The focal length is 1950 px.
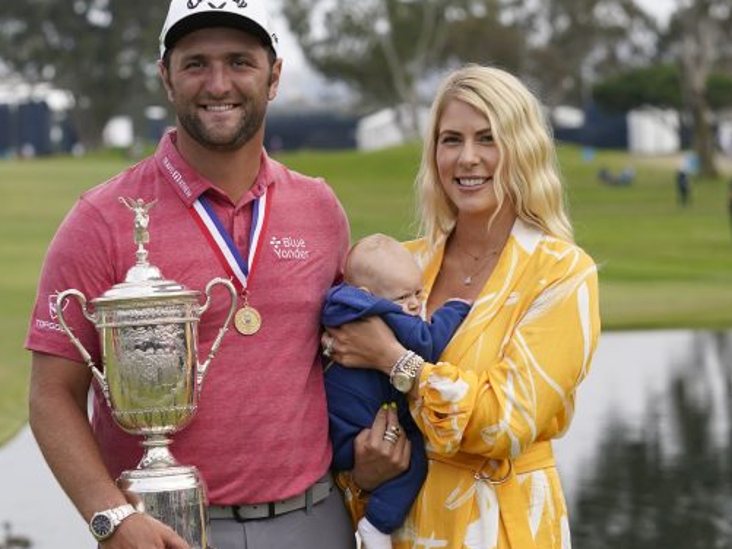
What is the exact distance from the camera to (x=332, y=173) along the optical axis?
79.1 metres

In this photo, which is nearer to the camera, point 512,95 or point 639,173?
point 512,95

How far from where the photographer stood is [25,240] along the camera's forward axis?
140ft

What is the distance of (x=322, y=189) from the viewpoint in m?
4.79

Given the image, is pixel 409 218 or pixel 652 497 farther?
pixel 652 497

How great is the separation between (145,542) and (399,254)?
38.5 inches

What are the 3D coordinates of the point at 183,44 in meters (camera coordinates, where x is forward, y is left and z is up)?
(4.46, 0.42, 0.53)

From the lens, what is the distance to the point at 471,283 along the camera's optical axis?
187 inches

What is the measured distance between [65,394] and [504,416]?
3.26ft

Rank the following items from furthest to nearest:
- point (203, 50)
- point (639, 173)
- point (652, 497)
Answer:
point (639, 173) → point (652, 497) → point (203, 50)

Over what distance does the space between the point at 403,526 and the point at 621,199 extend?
5854cm

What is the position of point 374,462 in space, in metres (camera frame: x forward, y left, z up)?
(4.58, -0.02, -0.44)

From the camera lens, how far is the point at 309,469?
4528 millimetres

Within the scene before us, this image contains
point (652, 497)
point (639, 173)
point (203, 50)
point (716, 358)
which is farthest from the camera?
point (639, 173)

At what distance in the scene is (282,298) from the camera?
14.7ft

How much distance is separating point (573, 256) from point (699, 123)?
68534 millimetres

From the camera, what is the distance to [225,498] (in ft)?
14.6

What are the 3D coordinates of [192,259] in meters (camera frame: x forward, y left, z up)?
(4.41, 0.39, 0.03)

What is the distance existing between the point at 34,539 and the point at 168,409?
243 inches

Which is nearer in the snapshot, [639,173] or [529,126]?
[529,126]

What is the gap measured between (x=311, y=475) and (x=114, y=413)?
54cm

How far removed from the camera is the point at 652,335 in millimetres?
22334

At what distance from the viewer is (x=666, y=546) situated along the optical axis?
9.61 meters
